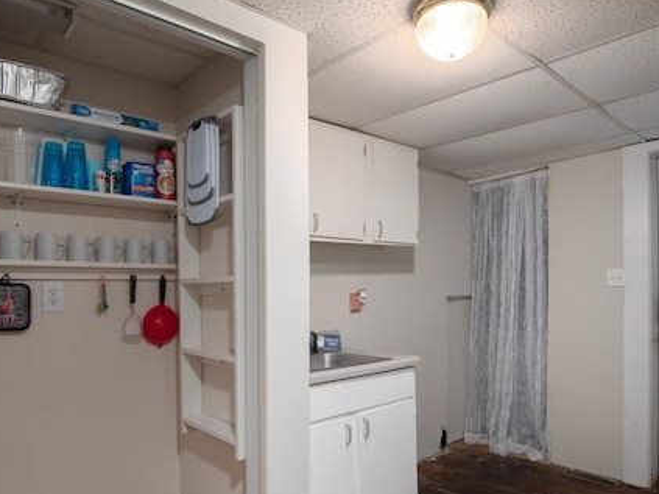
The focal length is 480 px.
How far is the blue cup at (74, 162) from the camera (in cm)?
191.2
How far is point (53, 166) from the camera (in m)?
1.870
